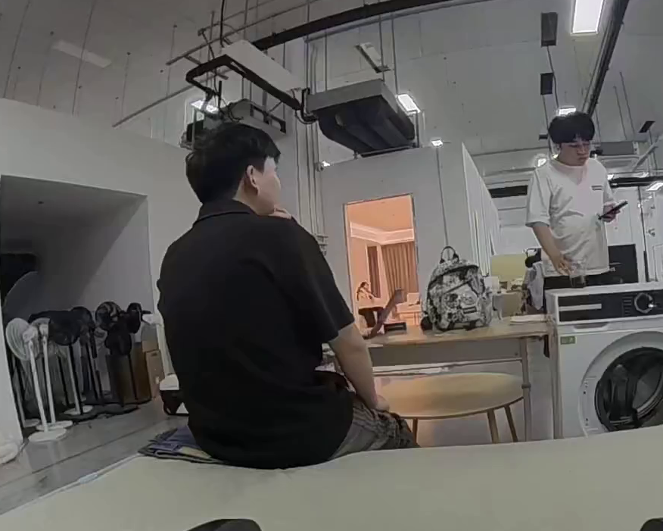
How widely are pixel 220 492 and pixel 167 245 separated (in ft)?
16.20

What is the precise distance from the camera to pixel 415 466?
30.74 inches

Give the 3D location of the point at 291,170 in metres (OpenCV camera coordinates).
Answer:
(-0.642, -1.458, 6.603)

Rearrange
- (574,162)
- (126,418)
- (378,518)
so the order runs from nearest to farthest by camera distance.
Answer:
(378,518)
(574,162)
(126,418)

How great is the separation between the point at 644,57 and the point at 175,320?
9.03 meters

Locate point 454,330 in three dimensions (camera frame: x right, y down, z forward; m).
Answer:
(0.461, 0.244, 1.566)

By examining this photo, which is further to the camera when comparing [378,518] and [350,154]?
[350,154]

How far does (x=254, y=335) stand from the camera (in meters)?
0.87

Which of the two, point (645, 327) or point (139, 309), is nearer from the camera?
point (645, 327)

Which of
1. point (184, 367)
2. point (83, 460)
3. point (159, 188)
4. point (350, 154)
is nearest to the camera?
point (184, 367)

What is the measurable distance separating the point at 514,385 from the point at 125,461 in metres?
1.50

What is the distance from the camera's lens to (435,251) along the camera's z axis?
640.9 centimetres

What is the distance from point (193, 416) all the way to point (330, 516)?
0.47 meters

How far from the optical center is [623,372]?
1177 millimetres

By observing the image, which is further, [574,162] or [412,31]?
[412,31]

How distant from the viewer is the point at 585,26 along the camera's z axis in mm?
3432

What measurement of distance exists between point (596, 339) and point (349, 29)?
667.2cm

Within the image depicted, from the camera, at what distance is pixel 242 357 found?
87.4 centimetres

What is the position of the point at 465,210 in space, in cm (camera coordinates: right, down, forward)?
(198.5, -86.6, 625.8)

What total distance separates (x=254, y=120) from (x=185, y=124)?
111.3 centimetres

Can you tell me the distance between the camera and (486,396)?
160.2 cm

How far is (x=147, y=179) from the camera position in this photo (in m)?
5.14

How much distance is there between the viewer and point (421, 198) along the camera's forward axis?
652.5 centimetres
